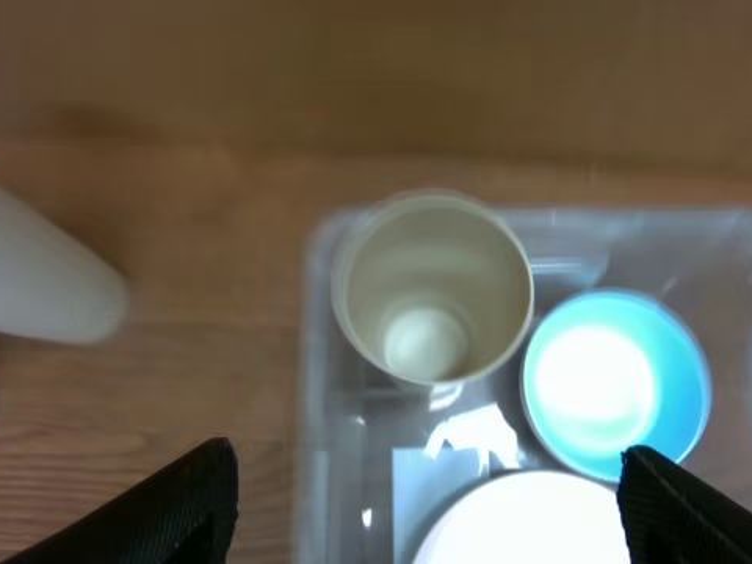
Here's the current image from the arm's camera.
Q1. For the next grasp on the container near (401, 447), shift left or shift right?
A1. left

Q2. Sideways move to line up with the white cup near (21, 282), please. Measure in millimeters. Digits only. Count right as positive.
A2. -237

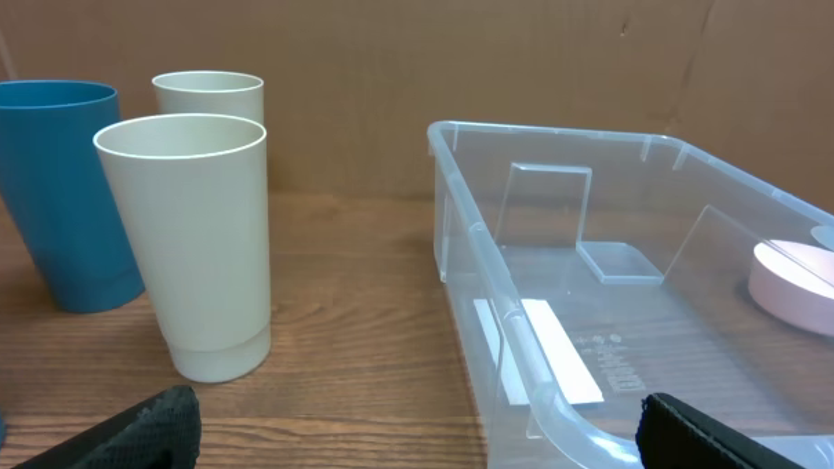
Q3. For the next grasp on the separate blue cup near (42, 116), shift left or shift right?
A3. left

Q4. Sideways move to line up with the white cup near (182, 159), please. Measure in millimeters. Digits only. Use signs: + is right.
A4. -120

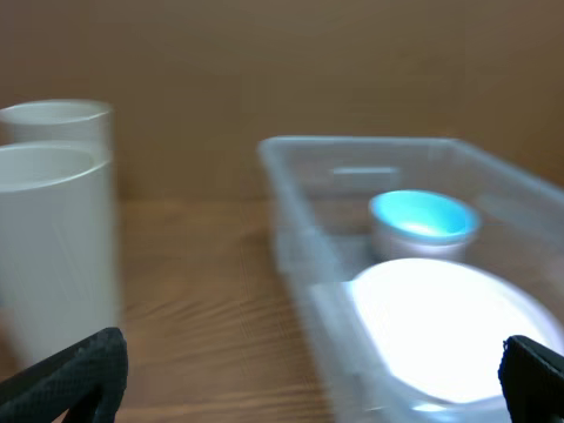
Q5. For the next grasp on the white cup near (26, 192), shift left or shift right?
A5. left

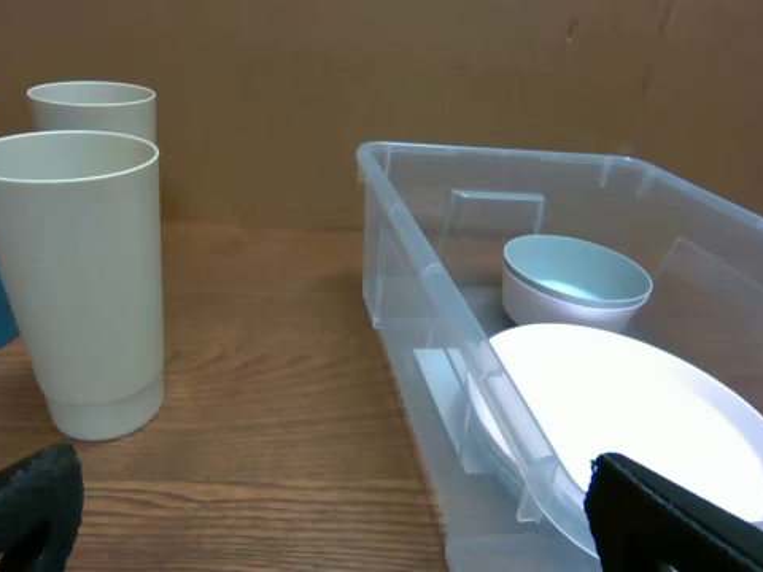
Q6. For the next grasp on the white cup near (62, 183), shift left or shift right?
A6. left

